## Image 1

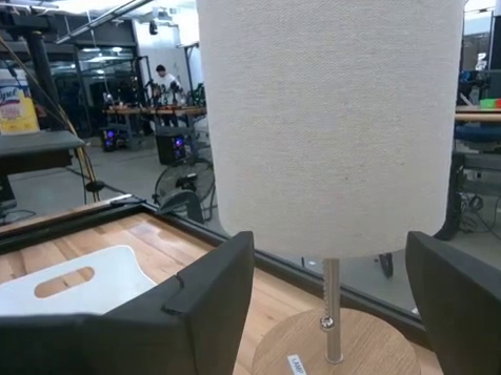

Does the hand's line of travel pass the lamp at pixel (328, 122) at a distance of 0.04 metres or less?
yes
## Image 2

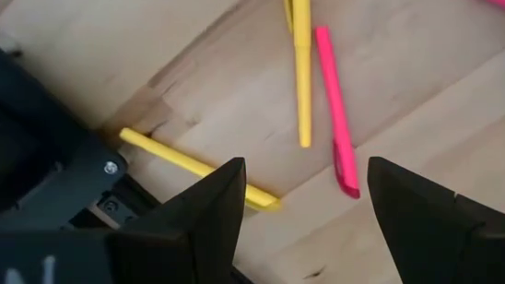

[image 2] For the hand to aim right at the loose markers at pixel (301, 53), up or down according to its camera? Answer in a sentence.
In the camera picture, the vertical way to aim at the loose markers at pixel (301, 53) is up.
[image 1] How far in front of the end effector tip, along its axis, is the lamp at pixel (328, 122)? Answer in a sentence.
Projected onto the approach axis, the distance from the fingertips to the lamp at pixel (328, 122) comes to 0.084 metres.
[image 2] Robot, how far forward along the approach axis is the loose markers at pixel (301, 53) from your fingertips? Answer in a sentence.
Looking down the gripper's axis, the fingertips are behind the loose markers at pixel (301, 53) by 0.104 metres.
